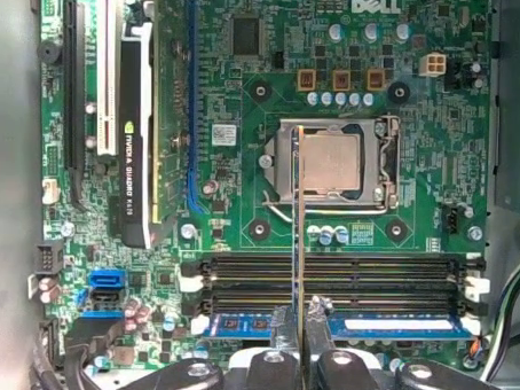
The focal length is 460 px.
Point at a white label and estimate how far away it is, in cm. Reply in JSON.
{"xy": [223, 133], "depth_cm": 24.7}
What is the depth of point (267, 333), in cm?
22.6
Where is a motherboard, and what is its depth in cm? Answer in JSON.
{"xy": [201, 45], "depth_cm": 24.5}
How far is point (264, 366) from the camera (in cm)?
10.2
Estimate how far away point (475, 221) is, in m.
0.249
